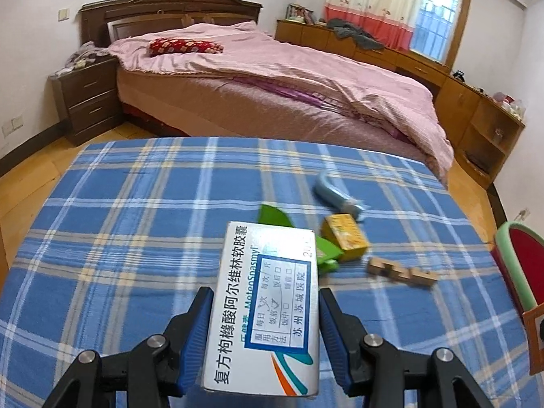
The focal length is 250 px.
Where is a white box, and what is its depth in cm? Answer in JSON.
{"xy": [263, 331], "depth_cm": 10.2}
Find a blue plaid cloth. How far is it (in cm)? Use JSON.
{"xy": [116, 252], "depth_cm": 17.7}
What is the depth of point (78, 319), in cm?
13.3
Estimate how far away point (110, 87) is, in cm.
118.5
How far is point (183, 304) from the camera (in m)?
0.160
